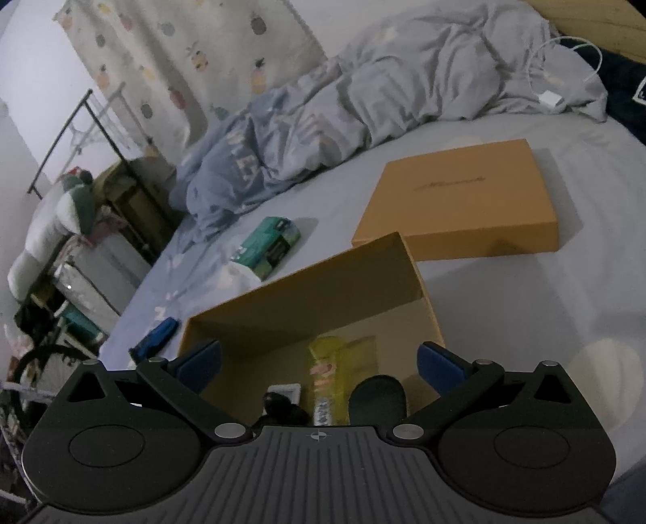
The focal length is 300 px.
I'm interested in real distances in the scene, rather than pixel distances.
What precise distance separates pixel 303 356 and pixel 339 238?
22.9cm

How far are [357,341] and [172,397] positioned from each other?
0.950 ft

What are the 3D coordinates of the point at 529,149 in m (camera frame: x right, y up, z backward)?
(0.325, 0.189, -0.362)

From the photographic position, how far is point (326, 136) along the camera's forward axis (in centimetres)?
73.2

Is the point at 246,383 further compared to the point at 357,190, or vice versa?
the point at 357,190

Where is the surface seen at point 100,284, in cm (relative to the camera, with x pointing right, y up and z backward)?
(-90.4, -5.6, -101.0)

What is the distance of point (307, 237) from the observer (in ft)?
1.88

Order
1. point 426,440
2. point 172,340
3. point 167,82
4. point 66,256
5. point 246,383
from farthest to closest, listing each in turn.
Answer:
point 167,82
point 66,256
point 172,340
point 246,383
point 426,440

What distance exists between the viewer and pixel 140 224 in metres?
1.28

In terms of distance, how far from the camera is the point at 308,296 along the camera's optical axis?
1.075 feet

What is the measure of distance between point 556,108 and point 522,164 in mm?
362

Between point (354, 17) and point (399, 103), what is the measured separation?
0.56 meters

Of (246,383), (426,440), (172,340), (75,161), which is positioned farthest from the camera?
(75,161)

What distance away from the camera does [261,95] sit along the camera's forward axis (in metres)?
1.07

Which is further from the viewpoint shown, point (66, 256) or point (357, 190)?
point (66, 256)

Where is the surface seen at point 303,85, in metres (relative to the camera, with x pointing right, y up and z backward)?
(-0.065, 0.701, -0.989)

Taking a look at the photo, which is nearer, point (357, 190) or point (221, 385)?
point (221, 385)

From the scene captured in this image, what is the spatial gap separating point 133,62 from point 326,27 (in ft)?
3.08

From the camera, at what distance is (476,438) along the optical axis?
50mm

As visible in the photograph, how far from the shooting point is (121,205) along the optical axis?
121.0 centimetres

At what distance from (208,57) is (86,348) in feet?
5.08

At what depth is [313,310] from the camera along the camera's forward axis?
34.4 cm

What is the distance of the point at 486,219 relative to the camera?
0.32 meters
